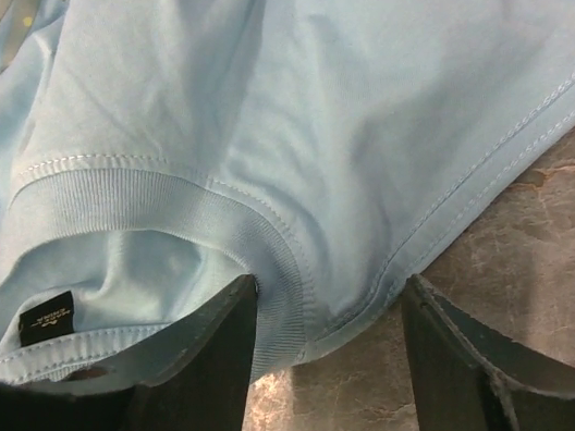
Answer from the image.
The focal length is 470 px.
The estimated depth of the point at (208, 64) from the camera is 15.0 centimetres.
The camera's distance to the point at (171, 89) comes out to 14.7 centimetres.
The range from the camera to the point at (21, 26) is 17.8 centimetres.
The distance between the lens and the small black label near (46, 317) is 15.7 centimetres.
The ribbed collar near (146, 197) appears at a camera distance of 14.8 centimetres.
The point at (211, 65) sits 15.1 centimetres from the camera.
